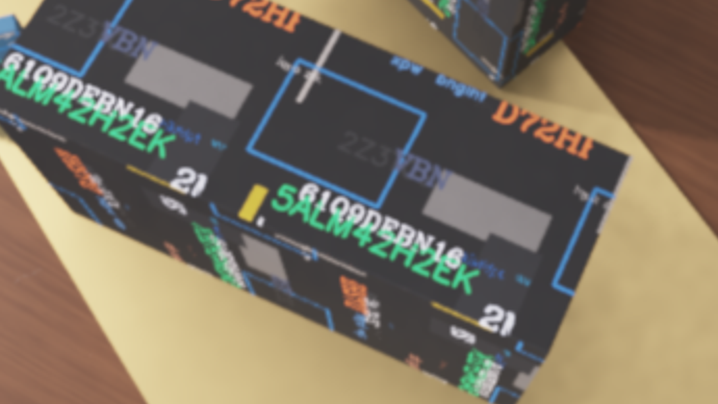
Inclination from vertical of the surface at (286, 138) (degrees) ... 90°
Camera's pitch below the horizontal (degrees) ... 68°
